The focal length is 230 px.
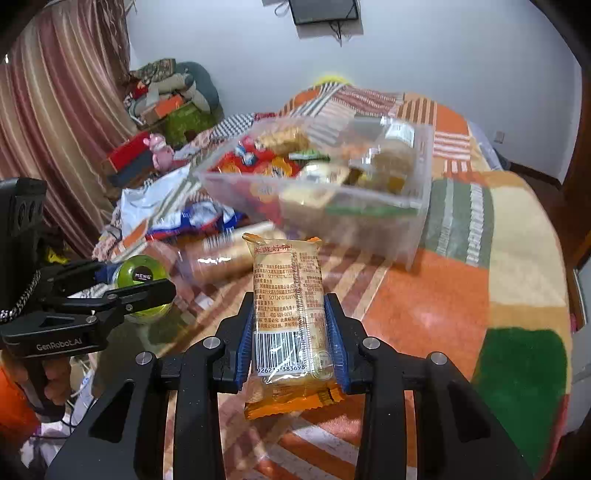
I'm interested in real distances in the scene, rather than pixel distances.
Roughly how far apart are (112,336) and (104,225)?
166.6 centimetres

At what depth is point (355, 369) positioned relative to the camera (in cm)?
6.7

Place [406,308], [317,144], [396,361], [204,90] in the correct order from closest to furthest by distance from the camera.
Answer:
1. [396,361]
2. [406,308]
3. [317,144]
4. [204,90]

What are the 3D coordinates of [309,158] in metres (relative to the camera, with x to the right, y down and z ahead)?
(0.025, -0.106, 0.264)

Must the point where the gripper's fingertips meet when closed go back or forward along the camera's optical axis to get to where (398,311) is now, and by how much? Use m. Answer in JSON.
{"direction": "forward", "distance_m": 0.025}

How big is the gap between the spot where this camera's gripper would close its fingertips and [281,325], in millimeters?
34

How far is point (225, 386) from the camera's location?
0.207 feet

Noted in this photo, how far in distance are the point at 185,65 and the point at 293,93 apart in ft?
2.952

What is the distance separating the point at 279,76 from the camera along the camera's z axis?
124.8cm

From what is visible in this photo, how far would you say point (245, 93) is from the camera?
140.1 centimetres

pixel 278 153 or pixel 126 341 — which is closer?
pixel 126 341

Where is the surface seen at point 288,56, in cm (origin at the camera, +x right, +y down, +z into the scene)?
(-0.4, -124.0, 111.7)

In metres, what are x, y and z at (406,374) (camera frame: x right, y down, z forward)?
(0.040, 0.044, 0.061)

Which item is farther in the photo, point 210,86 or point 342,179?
point 210,86

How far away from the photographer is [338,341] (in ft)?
0.265

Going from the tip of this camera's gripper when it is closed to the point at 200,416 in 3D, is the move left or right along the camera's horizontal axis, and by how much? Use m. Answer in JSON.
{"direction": "left", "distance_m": 0.024}

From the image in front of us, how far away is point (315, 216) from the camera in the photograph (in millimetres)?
202

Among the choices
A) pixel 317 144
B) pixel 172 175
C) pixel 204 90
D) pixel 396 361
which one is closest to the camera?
pixel 396 361

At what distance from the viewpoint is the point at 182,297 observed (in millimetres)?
209

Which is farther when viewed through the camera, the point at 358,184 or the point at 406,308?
the point at 358,184

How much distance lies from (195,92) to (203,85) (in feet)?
0.277

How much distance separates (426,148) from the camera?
17.1 cm

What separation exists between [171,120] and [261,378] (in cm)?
164.5

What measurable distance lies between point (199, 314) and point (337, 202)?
15.4 centimetres

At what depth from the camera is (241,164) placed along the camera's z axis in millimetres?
258

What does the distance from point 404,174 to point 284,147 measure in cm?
19.1

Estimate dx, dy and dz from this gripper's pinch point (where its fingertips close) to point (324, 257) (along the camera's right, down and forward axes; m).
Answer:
(0.032, -0.025, 0.082)
